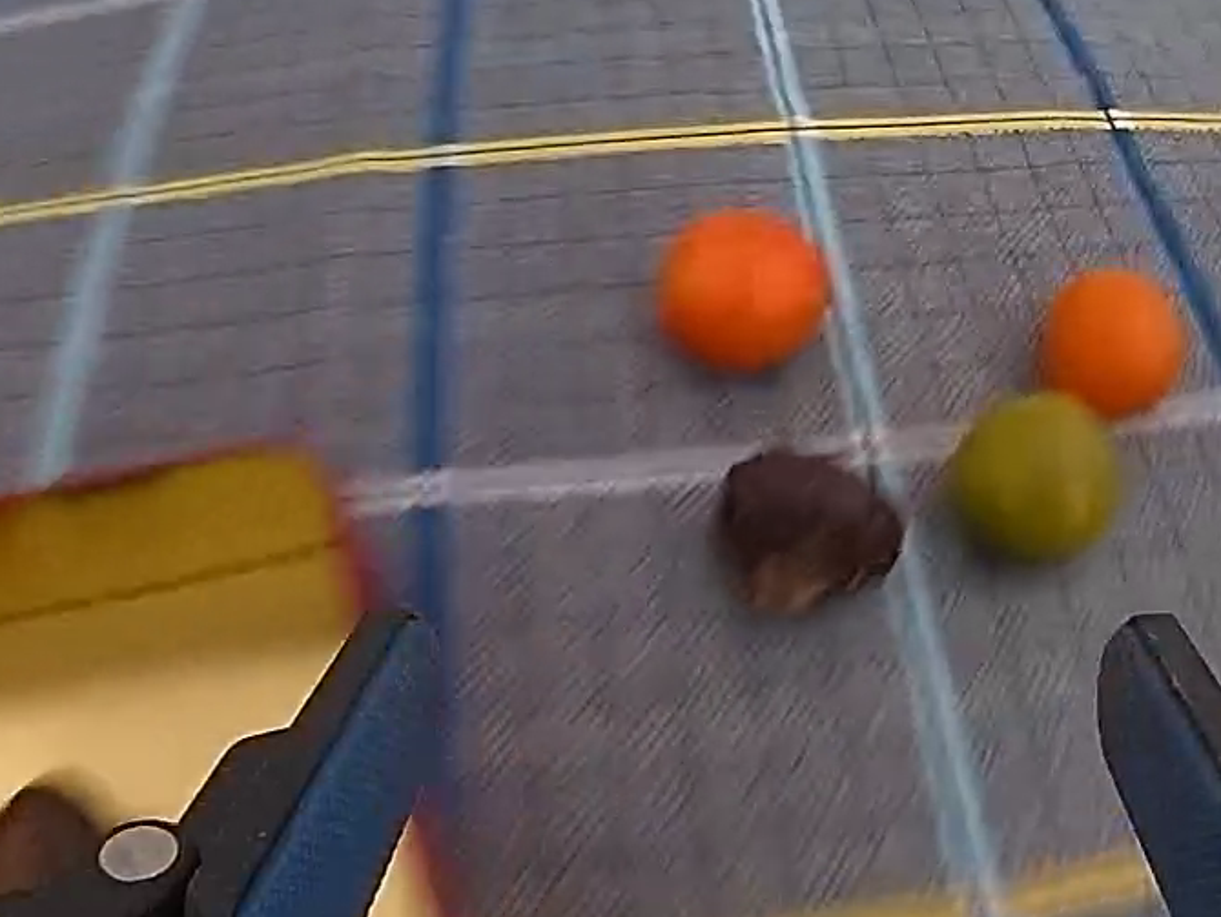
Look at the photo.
Q1. If the image is revealed gradually from the bottom up, which of the green fruit located at (1030, 480) or the small orange located at (746, 290) appears first?
A1. The green fruit

Q2. If this image loads line by line from the bottom up, which of the small orange located at (746, 290) or the green fruit located at (1030, 480) appears on screen first?
A2. The green fruit

